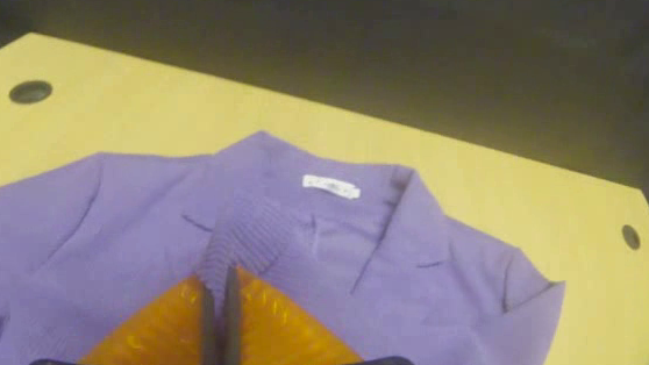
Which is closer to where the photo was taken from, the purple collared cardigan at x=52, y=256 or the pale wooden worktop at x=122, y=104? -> purple collared cardigan
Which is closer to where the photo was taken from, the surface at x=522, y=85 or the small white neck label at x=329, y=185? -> small white neck label at x=329, y=185
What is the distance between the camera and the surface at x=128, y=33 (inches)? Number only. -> 15.2
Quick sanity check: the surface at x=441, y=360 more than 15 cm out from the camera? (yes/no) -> yes
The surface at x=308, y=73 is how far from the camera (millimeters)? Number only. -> 415
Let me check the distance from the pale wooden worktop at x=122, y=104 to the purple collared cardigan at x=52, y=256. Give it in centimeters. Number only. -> 21.4
